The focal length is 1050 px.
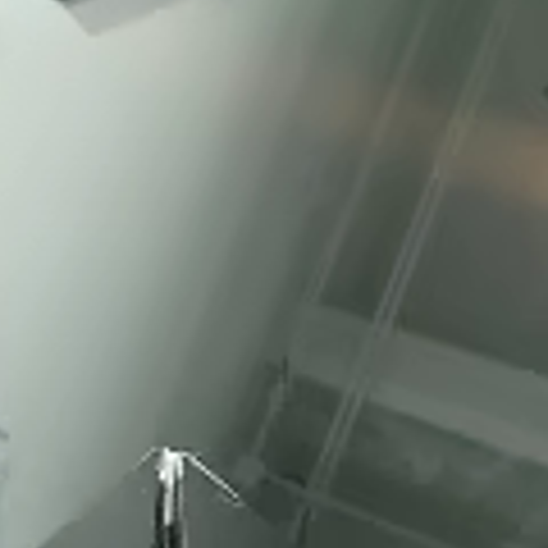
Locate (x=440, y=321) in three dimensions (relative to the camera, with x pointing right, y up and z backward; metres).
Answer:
(0.071, -0.021, -0.455)

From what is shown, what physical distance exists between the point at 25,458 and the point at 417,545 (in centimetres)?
20.0

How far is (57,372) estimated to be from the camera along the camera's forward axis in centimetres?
51.6

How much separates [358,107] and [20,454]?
235mm

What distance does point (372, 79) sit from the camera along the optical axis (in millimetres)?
508

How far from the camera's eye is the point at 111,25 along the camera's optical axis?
0.58m

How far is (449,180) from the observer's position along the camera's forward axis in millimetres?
475

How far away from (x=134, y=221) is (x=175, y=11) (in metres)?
0.12

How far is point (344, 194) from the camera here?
491 mm

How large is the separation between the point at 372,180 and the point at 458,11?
8.8cm

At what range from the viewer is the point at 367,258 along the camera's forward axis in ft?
1.56

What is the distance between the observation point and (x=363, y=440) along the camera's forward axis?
1.465ft

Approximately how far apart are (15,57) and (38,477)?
24.7 cm

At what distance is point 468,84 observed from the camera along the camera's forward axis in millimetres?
488

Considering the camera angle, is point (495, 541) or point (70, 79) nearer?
point (495, 541)

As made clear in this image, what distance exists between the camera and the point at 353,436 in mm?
448

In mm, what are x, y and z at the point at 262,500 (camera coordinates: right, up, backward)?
(-5, -99, -454)

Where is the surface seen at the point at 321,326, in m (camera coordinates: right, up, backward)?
(0.021, -0.024, -0.470)

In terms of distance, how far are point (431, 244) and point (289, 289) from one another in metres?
0.07
